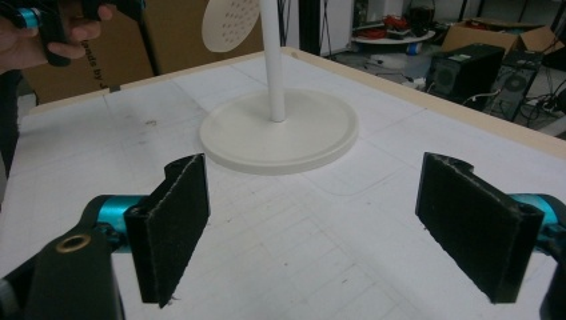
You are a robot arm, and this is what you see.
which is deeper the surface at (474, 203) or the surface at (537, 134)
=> the surface at (537, 134)
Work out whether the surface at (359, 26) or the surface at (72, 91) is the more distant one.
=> the surface at (359, 26)
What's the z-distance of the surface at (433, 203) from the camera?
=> 0.091m
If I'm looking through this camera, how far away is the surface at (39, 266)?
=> 0.054m
